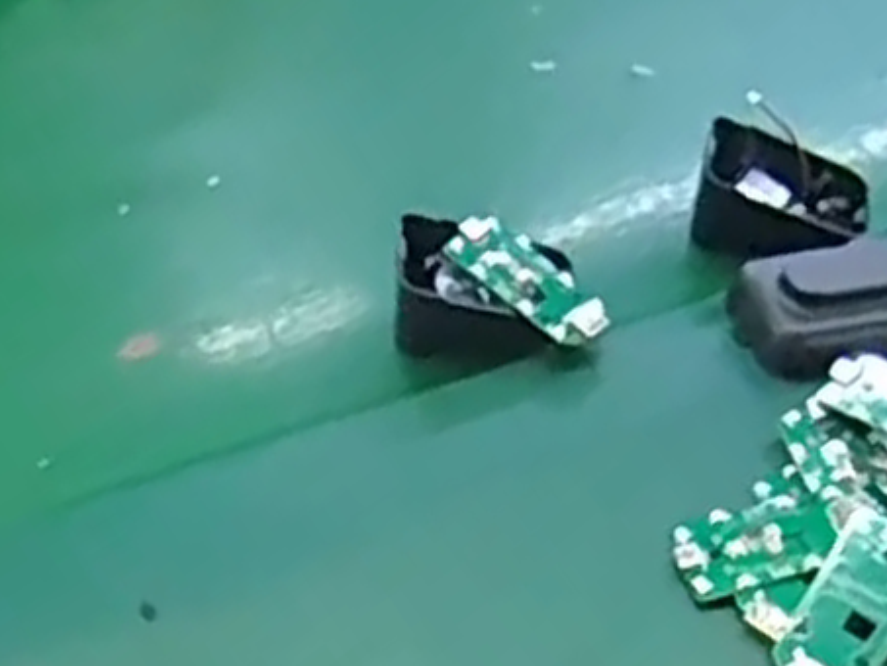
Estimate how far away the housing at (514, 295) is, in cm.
54.3
